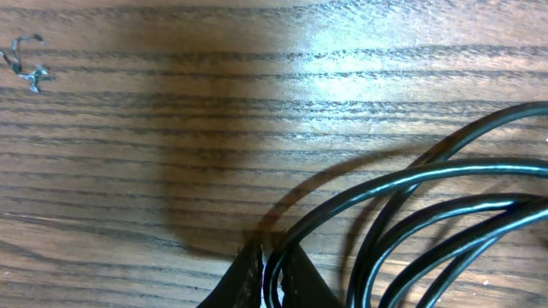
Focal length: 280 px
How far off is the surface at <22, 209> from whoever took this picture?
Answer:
~3.4 inches
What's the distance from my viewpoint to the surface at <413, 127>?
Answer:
~3.6 inches
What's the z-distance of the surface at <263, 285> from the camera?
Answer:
~3.8 inches
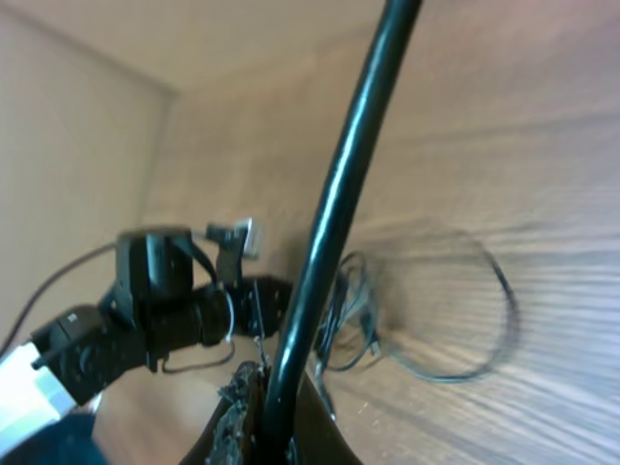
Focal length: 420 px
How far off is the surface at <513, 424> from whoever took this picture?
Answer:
~13.5 inches
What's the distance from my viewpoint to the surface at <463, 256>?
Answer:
~15.8 inches
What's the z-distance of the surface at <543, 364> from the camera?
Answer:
~13.3 inches
